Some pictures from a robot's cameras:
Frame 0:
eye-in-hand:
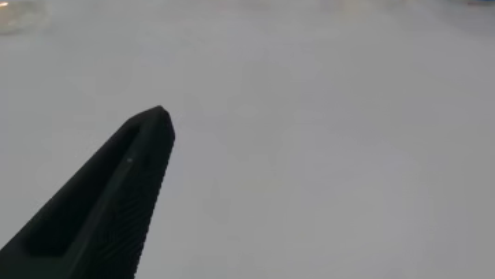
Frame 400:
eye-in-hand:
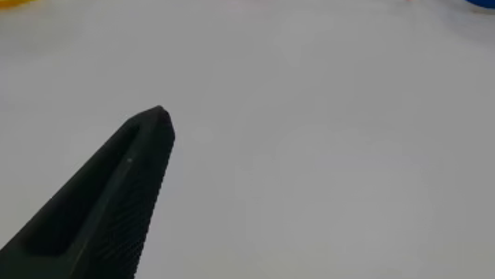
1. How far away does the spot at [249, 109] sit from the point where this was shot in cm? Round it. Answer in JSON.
{"answer_cm": 34}
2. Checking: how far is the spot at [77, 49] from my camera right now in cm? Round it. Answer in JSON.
{"answer_cm": 40}
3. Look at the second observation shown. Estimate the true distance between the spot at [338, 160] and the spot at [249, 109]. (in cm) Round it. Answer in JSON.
{"answer_cm": 8}
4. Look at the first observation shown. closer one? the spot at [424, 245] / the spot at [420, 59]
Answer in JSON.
{"answer": "spot at [424, 245]"}
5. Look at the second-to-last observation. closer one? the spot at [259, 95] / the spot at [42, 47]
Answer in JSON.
{"answer": "spot at [259, 95]"}
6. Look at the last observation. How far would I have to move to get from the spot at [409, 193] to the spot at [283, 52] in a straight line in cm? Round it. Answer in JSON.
{"answer_cm": 18}
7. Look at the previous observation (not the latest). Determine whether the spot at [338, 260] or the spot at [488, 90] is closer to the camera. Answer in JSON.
{"answer": "spot at [338, 260]"}
